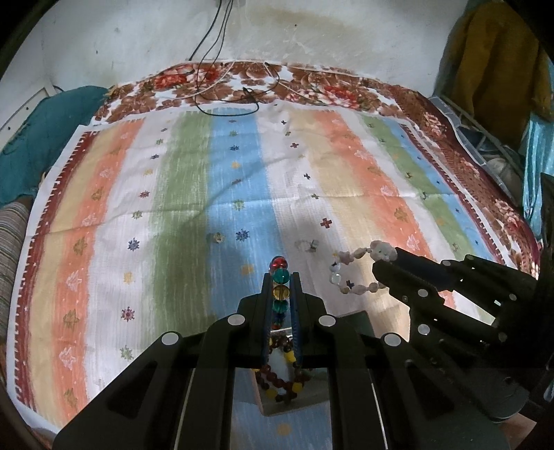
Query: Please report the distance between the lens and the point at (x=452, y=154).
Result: Around 70.0 centimetres.
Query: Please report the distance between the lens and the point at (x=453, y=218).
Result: Around 44.7 centimetres.
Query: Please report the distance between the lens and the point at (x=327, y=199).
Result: Around 39.8 centimetres.
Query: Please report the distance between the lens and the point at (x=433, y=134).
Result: Around 76.5 centimetres.
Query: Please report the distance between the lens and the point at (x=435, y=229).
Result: Around 41.1 centimetres.
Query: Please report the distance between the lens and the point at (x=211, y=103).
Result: Around 58.1 centimetres.
